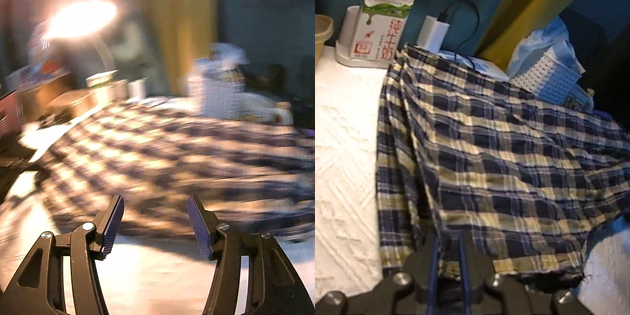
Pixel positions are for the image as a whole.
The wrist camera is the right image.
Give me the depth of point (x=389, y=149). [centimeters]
The camera is 18.8 centimeters from point (x=389, y=149).
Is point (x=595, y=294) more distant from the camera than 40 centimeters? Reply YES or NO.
NO.
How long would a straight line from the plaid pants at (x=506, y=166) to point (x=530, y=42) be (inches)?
That's roughly 10.6 inches.
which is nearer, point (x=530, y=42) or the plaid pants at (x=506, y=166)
The plaid pants at (x=506, y=166) is closer to the camera.
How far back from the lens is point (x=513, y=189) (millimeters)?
Roughly 225 millimeters from the viewpoint.
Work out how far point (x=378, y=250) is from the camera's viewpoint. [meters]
The camera is 0.133 meters from point (x=378, y=250).
